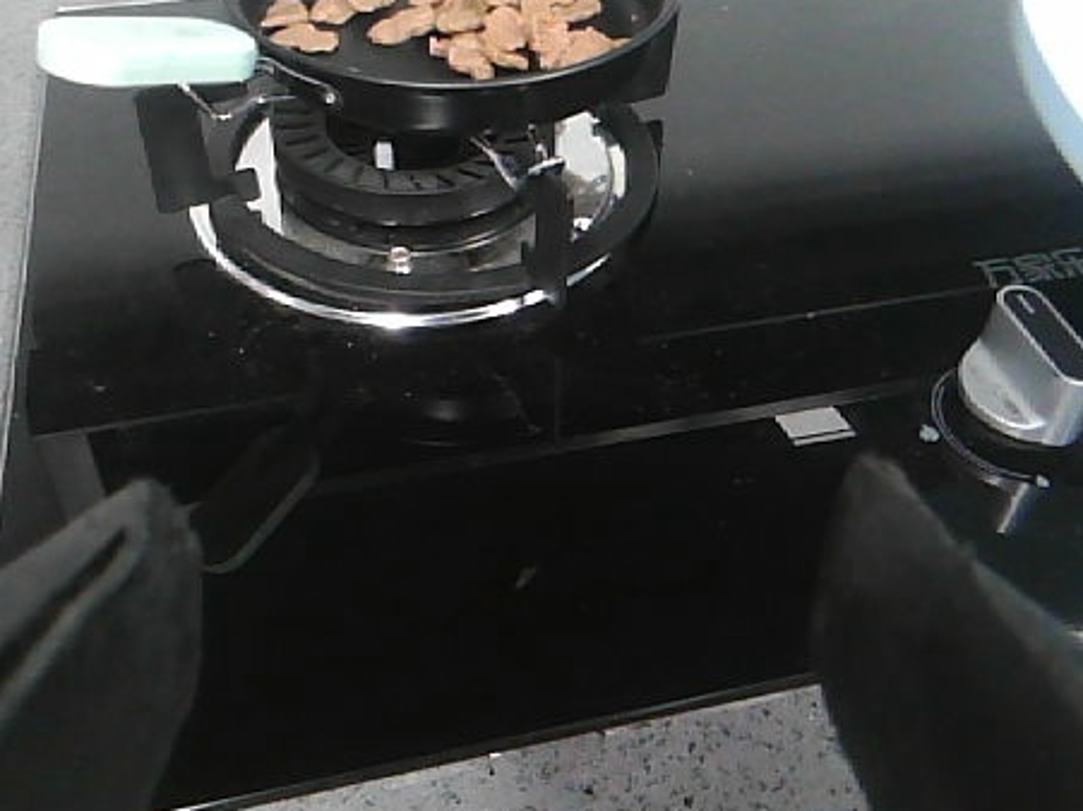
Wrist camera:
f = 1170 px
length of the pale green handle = 2.5in
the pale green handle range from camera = 12.4in
